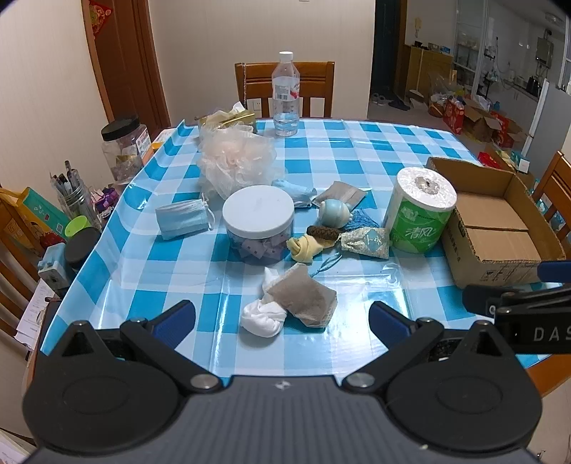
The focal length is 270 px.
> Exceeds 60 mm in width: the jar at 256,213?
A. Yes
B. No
A
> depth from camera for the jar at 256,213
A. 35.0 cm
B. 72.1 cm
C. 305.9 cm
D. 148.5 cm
A
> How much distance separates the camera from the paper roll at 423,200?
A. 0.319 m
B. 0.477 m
A
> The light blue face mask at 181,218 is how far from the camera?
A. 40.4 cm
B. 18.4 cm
A
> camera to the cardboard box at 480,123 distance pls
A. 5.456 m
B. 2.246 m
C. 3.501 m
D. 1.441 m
B
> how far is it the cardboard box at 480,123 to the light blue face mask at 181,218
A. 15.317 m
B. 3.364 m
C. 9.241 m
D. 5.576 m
B
